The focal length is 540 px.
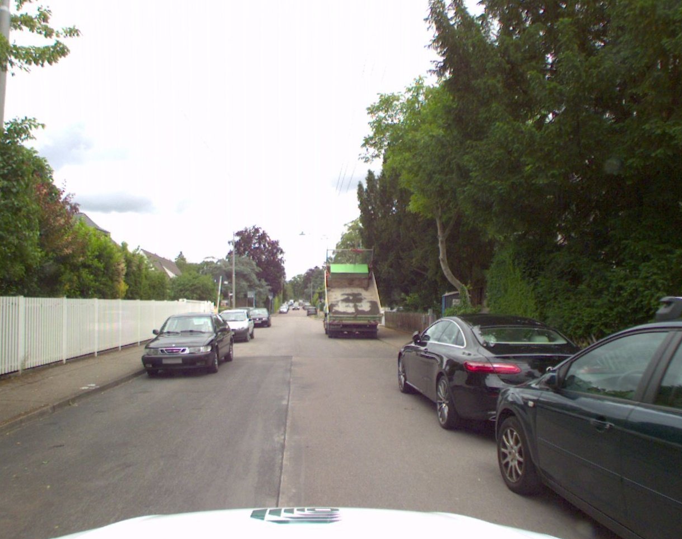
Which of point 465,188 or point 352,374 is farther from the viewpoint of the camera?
point 352,374

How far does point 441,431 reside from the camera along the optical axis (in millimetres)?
6808

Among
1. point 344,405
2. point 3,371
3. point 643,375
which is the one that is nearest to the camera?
point 643,375

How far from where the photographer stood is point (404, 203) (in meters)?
24.3

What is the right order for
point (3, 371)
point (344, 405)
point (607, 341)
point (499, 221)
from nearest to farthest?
point (607, 341) < point (344, 405) < point (3, 371) < point (499, 221)

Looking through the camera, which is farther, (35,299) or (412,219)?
(412,219)

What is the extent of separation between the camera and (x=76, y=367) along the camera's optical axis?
40.6 ft

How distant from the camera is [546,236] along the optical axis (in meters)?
13.2

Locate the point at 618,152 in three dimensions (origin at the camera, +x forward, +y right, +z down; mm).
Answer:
(10551, 4960, -2053)

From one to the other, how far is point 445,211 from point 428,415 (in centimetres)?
1649

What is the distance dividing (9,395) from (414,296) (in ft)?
81.7

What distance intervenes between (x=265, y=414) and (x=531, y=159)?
6.32 meters

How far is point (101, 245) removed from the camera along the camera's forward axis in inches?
607

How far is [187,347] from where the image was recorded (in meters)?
11.9

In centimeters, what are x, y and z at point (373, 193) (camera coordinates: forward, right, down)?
(2696, 143, -361)

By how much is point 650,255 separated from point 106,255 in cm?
1349

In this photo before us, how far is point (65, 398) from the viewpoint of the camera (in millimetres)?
8440

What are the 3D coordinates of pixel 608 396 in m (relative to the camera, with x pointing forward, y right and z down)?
(3.47, 1.62, 0.78)

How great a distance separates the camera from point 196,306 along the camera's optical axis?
31.7m

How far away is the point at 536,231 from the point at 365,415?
9.81 metres

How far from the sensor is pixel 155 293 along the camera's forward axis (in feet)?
76.9

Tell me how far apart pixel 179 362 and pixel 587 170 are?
9.31 meters

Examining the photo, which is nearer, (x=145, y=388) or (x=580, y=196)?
(x=145, y=388)
